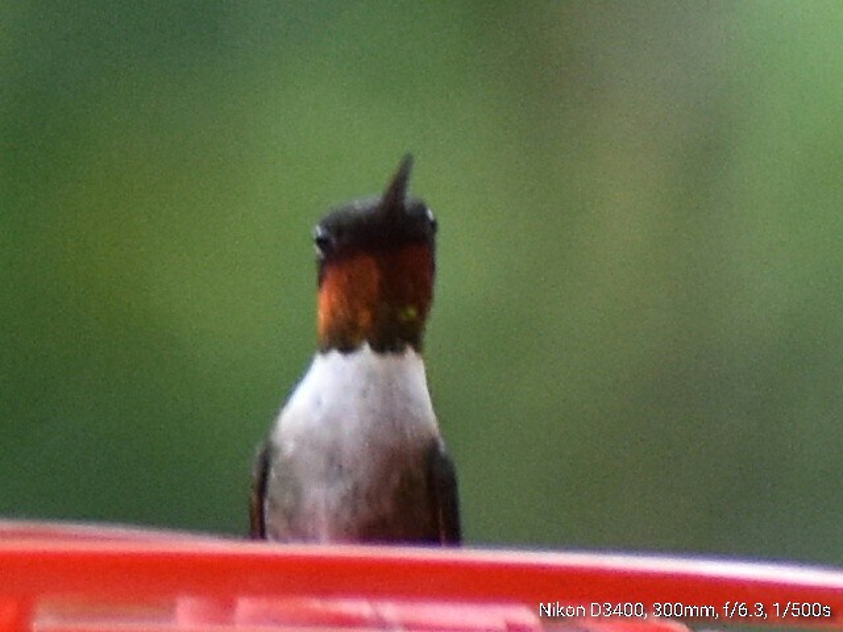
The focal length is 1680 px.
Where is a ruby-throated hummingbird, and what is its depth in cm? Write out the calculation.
Position in the image: (364, 393)
Endpoints: (345, 540), (408, 156)
Span in the image = √((408 − 345)² + (540 − 156)²) = 389 px
Physical span ≈ 5.8 cm
Distance = focal length × physical span ÷ span in the image = 1680 × 5.8 ÷ 389 = 25.0 cm
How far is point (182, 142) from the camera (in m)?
0.286
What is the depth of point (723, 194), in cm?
29.0
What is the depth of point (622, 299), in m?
0.290
